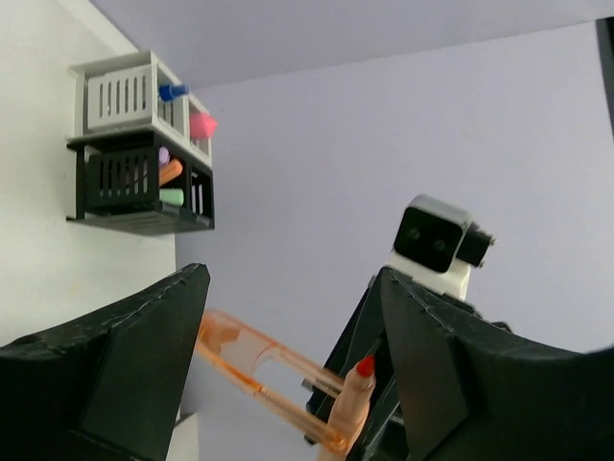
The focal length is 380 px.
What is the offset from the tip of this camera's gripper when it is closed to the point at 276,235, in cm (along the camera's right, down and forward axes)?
(-5.7, -1.3, 63.6)

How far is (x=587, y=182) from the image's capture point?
69.2cm

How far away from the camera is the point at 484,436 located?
0.065 metres

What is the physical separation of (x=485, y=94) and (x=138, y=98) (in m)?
0.638

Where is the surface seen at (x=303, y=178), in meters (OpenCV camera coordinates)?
(-0.007, -0.117, 0.792)

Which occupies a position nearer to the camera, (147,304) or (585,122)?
(147,304)

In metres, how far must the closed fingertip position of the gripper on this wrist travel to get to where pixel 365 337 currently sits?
0.079

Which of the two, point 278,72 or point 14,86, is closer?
point 14,86

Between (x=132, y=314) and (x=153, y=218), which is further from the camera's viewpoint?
(x=153, y=218)

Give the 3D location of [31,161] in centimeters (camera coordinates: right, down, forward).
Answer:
(-32.9, -8.6, 44.5)

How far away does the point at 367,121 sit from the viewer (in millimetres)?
782

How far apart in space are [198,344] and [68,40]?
570mm

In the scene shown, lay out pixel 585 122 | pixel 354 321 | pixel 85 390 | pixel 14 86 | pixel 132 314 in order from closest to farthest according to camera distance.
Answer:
pixel 85 390 → pixel 132 314 → pixel 354 321 → pixel 14 86 → pixel 585 122

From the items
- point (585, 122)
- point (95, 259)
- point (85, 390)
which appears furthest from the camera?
point (585, 122)

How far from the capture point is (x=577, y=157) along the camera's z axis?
700mm

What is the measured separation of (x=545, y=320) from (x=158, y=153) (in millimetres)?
705

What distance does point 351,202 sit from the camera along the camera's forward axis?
768mm

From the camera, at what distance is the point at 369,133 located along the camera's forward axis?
0.779 m

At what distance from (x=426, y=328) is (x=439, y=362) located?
0.034 ft

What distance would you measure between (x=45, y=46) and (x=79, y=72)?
0.048 meters

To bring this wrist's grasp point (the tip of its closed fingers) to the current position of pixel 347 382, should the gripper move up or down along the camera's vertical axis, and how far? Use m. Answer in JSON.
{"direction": "down", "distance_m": 0.038}

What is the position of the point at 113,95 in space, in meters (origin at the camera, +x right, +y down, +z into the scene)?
(-0.264, -0.189, 0.510)

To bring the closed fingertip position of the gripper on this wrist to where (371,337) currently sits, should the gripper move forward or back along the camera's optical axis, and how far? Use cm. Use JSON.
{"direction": "forward", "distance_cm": 5.8}

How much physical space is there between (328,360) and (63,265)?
1.337 feet

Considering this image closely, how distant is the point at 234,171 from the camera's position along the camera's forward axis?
2.684 feet

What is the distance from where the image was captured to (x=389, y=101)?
0.779 metres

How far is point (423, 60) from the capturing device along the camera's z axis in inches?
30.54
